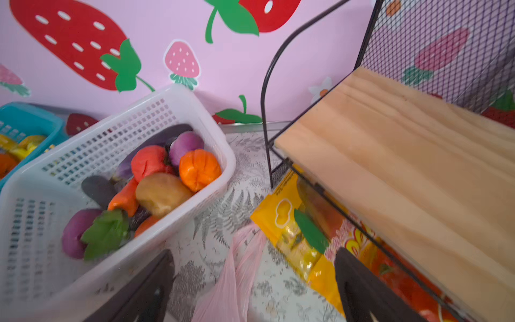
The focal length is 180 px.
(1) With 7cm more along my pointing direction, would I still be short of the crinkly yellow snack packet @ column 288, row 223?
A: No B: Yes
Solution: B
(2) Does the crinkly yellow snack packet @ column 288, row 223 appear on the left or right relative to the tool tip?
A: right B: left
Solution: A
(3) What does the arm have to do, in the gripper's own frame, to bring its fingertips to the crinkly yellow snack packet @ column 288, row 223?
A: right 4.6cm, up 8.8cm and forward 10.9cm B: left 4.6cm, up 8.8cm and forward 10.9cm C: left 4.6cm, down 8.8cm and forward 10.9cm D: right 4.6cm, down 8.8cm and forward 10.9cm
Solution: D
